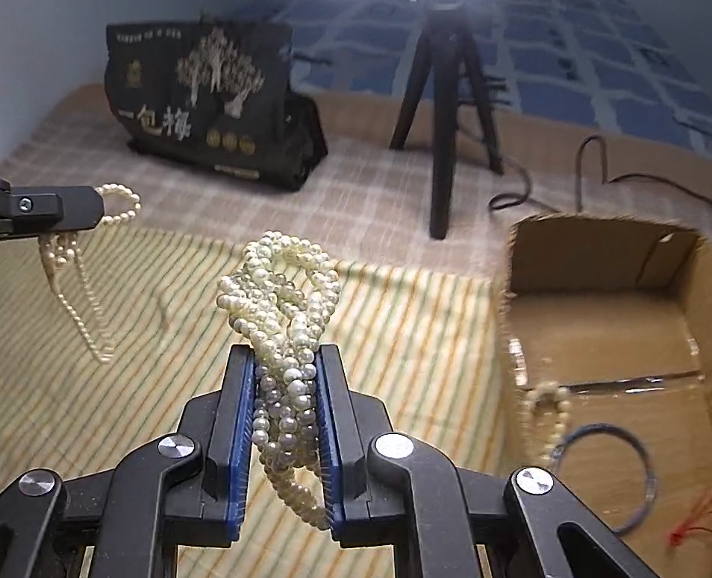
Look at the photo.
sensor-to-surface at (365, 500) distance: 0.070m.
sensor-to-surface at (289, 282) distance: 0.140m.
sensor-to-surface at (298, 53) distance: 0.645m.
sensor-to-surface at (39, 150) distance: 0.466m.
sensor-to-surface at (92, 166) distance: 0.434m.
